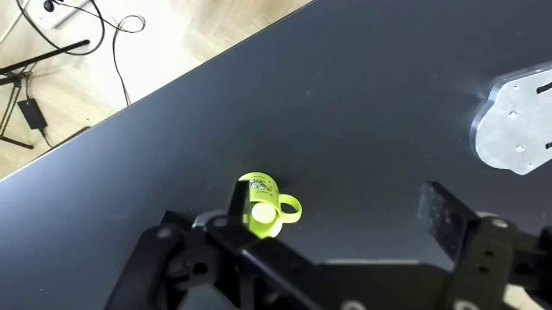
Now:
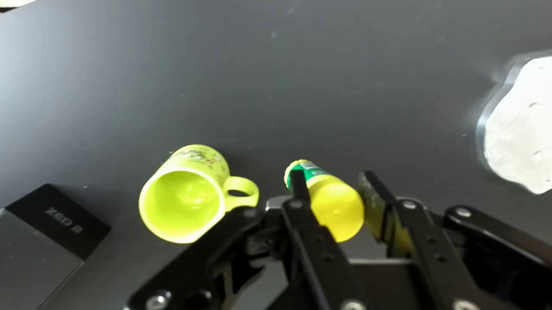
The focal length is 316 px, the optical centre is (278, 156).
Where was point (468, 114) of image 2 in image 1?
[462, 120]
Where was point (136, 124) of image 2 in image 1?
[220, 165]
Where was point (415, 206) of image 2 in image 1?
on the gripper
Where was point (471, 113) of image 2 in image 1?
[465, 119]
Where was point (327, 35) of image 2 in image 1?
[349, 85]
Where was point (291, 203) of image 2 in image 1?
on the gripper
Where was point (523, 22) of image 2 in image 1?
[500, 52]
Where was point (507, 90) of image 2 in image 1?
[490, 105]
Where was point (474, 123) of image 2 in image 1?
[467, 129]
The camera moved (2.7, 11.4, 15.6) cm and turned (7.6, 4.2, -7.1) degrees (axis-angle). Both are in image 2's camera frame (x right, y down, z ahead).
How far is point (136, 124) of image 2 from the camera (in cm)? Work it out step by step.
Match in image 1: (220, 165)
Lens distortion: small
With the camera's turn undone = (220, 165) rotated by (-7.6, -4.2, 7.1) degrees = (192, 199)
Disparity in y = 199 - 124 = 75 px
Pixels from centre = 199 - 156 = 43 px
Depth = (focal length · move down - pixels from centre · move ahead) / disparity = (316 · 11.4 - 43 · 15.6) / 75 = (3602.4 - 670.8) / 75 = 2931.6 / 75 = 39.1 cm
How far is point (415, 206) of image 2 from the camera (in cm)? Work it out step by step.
Match in image 1: it moves with the camera, so can't triangulate
Depth by eye ≈ 12.6 cm
